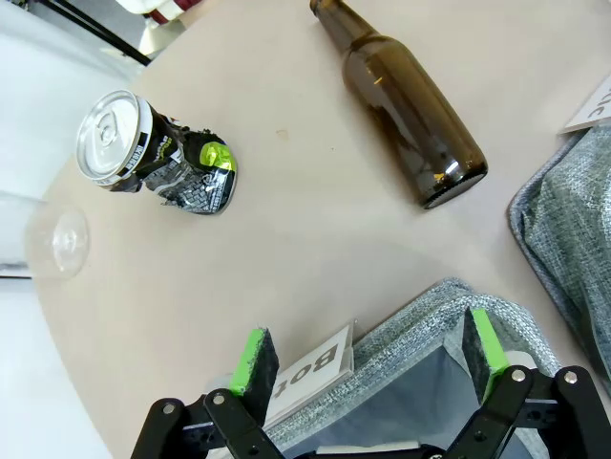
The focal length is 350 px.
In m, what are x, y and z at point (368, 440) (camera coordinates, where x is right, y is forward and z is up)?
(0.048, 0.228, -0.156)

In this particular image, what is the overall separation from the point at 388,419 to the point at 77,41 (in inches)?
57.57

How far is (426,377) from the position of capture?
22.1cm

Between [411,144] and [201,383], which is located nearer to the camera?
[411,144]

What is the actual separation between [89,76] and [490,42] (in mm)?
1331

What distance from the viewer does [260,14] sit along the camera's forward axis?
11.60 inches

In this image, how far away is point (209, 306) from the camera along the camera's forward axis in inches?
11.00

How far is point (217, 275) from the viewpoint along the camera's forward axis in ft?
0.918

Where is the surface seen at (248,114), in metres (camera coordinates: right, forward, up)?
(-0.049, 0.285, 0.104)

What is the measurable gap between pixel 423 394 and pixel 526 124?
0.713 feet

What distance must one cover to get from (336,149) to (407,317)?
13.5 centimetres

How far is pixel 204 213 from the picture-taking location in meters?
0.281

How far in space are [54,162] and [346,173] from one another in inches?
44.45

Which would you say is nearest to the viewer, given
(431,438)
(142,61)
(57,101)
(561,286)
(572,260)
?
(572,260)

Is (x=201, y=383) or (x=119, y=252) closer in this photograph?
(x=201, y=383)

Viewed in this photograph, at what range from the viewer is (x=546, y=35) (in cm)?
21.6

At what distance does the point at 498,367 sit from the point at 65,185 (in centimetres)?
45.8

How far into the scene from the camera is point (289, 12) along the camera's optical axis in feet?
0.936

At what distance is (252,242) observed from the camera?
273mm

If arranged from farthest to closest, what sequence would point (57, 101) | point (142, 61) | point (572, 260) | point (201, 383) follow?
point (142, 61) → point (57, 101) → point (201, 383) → point (572, 260)

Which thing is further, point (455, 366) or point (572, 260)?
point (455, 366)

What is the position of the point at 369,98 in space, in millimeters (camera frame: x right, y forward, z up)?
(44, 224, 93)

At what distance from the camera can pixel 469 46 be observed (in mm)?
237
